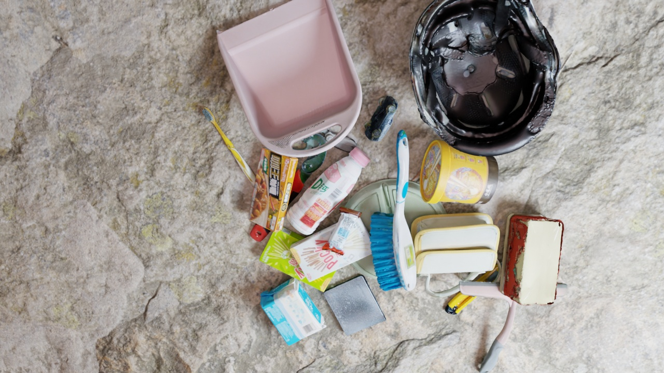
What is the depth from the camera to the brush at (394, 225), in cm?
89.4
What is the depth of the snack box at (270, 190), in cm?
94.3
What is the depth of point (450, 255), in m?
0.908
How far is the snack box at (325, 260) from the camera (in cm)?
96.3
